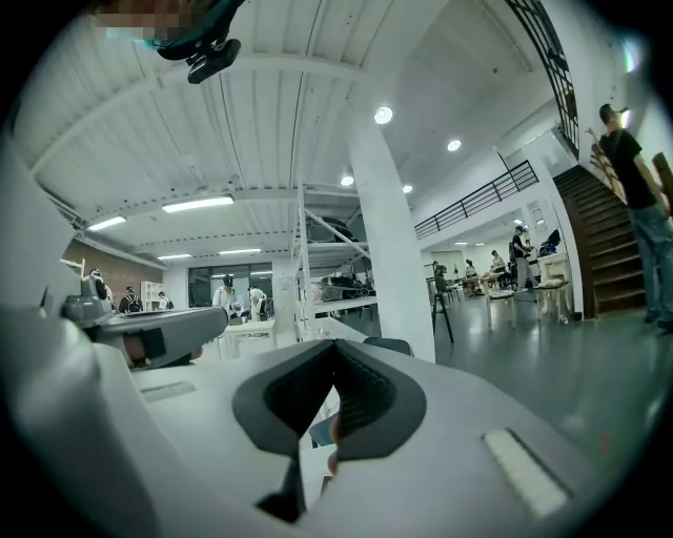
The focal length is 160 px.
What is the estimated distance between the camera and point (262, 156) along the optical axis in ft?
5.779

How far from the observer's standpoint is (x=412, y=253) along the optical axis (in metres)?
0.928

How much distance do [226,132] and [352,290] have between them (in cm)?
224.3

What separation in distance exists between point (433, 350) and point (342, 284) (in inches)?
37.56

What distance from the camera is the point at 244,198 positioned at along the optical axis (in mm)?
2339

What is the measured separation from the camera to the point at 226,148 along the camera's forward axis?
4.868ft

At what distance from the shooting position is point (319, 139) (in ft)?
5.464

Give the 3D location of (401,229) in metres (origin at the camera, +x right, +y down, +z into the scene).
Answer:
(0.407, -0.217, 0.952)

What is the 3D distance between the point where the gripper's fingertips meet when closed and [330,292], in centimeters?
137.9

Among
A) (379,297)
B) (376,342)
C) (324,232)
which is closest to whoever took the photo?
(376,342)

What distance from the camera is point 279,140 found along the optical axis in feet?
5.202

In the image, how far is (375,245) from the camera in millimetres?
1004

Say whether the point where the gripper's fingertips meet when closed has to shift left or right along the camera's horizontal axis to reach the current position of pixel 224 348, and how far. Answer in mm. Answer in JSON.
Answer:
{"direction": "left", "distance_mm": 1961}

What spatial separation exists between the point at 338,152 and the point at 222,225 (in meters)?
3.168

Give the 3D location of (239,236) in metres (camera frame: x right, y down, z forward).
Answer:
(-2.755, -0.764, 4.066)

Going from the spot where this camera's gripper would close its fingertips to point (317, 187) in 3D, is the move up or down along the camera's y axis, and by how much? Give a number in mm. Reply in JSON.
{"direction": "up", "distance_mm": 640}

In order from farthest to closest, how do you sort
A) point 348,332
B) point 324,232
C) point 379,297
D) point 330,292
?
point 348,332
point 330,292
point 324,232
point 379,297

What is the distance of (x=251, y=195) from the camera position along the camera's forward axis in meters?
2.375

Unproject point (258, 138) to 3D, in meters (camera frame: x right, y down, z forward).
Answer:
(-0.930, -1.493, 1.482)

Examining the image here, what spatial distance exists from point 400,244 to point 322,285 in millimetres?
820

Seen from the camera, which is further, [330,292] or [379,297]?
[330,292]

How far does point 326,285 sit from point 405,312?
0.813m

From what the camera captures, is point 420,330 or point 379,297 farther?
point 379,297

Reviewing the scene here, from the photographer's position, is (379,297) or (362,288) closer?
(379,297)

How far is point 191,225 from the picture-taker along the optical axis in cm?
299.5

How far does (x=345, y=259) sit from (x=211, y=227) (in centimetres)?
369.7

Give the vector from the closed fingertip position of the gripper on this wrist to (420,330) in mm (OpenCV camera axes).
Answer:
(487, 331, 709)
